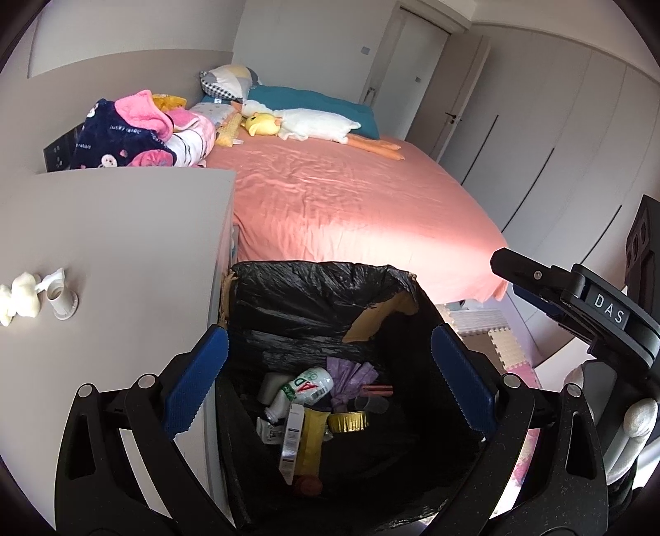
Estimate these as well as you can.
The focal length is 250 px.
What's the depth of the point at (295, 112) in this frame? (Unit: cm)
Measured from the camera, the point at (295, 112) is 138.4 cm away.
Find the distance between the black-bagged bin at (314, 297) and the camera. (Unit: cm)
Along the camera's viewing axis, the black-bagged bin at (314, 297) is 42.6 cm out.
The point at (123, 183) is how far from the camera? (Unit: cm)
The camera is separated from the point at (123, 183) by 27.5 cm.
